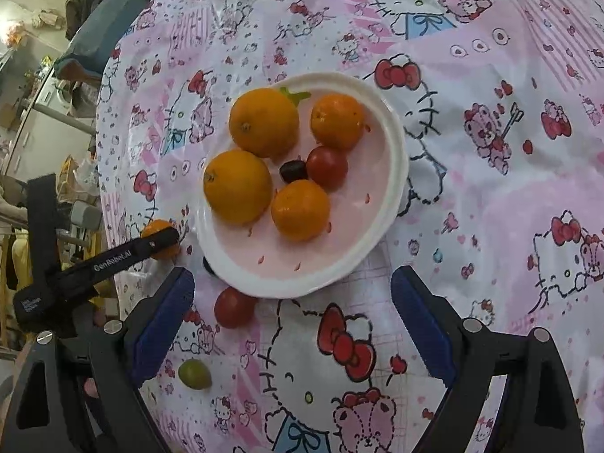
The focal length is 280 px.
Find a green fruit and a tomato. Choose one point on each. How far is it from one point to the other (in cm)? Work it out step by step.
Green fruit: at (193, 372), depth ≈ 20.6 cm
Tomato: at (326, 166), depth ≈ 20.1 cm
Offset across the image ≈ 22.2 cm
Depth offset = 20.6 - 20.1 = 0.5 cm
Total distance = √(offset across the image² + depth offset²) = √(22.2² + 0.5²) = 22.2 cm
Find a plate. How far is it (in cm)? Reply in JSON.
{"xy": [254, 258], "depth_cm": 22.5}
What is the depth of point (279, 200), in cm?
20.2
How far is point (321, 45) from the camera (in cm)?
25.8
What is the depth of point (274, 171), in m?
0.255
